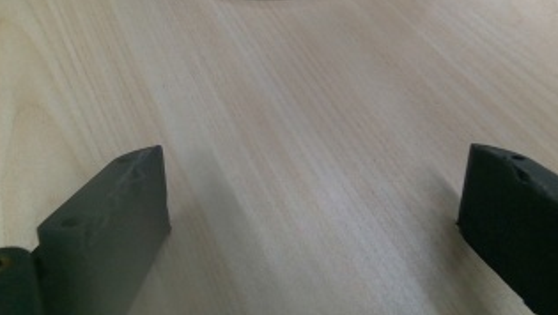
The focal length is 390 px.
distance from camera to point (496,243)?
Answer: 0.080 m
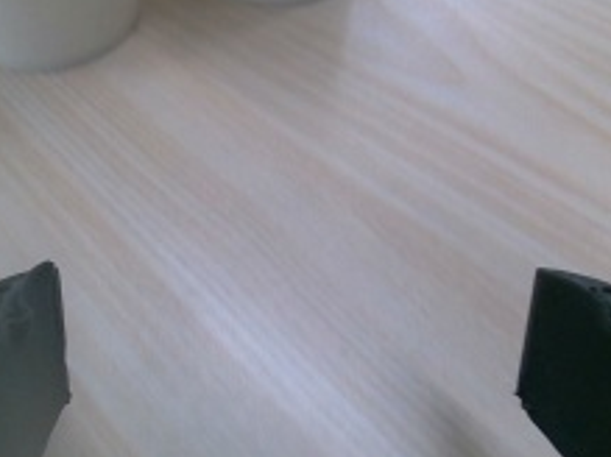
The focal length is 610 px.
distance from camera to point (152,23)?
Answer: 0.200 m
